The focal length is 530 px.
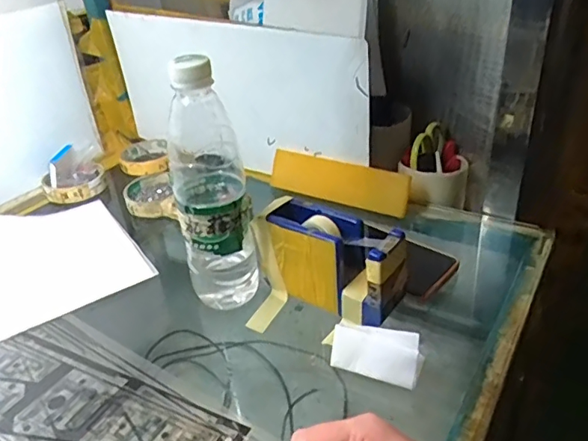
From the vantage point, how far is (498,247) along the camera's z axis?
1.977 feet

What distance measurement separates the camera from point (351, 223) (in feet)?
1.524

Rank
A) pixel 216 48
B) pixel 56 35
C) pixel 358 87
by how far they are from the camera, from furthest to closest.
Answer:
pixel 56 35 → pixel 216 48 → pixel 358 87

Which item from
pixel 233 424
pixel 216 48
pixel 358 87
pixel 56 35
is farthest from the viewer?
pixel 56 35

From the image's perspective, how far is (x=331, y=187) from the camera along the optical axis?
0.657 meters

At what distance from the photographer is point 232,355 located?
0.667 m

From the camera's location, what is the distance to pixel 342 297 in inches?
18.09

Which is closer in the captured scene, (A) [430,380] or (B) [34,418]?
(B) [34,418]

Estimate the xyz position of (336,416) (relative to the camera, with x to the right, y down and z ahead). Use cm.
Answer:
(4.8, 22.5, 60.1)

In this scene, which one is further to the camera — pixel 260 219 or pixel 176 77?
pixel 260 219

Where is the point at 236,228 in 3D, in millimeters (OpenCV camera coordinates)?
(-50, 7, 456)

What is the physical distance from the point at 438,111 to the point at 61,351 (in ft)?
1.719

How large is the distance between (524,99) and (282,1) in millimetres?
341

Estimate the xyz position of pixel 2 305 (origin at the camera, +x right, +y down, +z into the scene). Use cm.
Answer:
(-29.2, 8.5, 52.7)

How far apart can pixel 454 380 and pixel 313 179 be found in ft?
0.962

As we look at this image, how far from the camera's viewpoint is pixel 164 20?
2.302ft

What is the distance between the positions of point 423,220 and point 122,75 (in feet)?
1.701

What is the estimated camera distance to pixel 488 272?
630 mm

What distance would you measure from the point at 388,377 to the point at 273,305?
0.140 metres

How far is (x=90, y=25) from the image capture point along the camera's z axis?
79.3 cm

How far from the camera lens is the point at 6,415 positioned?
41.0cm

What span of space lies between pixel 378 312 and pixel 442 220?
8.66 inches

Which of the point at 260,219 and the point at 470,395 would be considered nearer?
the point at 470,395
